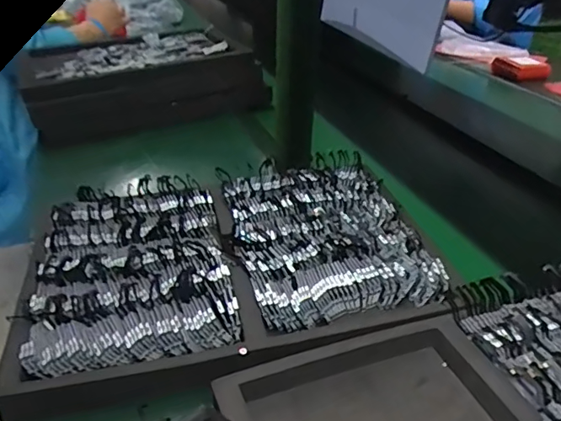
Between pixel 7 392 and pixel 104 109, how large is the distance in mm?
574

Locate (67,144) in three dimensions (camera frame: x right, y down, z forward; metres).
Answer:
(-0.364, -0.113, 0.856)

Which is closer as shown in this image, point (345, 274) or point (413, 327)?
point (413, 327)

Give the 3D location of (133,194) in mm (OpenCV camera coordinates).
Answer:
(-193, -22, 657)

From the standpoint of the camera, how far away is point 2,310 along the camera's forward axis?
1.478 meters

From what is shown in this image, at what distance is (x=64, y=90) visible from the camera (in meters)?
0.822

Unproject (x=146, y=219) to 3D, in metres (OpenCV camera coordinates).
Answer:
(-0.158, 0.010, 0.588)

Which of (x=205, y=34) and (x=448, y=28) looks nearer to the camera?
(x=205, y=34)

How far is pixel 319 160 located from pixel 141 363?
14.79 inches

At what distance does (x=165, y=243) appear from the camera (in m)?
0.552

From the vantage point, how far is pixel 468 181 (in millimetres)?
1056

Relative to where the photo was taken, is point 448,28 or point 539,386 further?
point 448,28

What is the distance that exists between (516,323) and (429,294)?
3.37 inches

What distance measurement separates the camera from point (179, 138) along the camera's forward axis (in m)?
0.900

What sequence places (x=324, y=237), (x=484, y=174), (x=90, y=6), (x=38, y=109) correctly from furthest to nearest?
(x=90, y=6) > (x=484, y=174) > (x=38, y=109) > (x=324, y=237)

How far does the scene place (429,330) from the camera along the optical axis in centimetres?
44.2

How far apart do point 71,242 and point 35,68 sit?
18.38 inches

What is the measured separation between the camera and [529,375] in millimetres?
398

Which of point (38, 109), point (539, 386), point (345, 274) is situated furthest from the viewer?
point (38, 109)

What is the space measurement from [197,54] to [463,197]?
631mm

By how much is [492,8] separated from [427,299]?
69.4 centimetres

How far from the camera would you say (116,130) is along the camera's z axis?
2.880ft

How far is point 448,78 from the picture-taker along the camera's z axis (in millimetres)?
1416
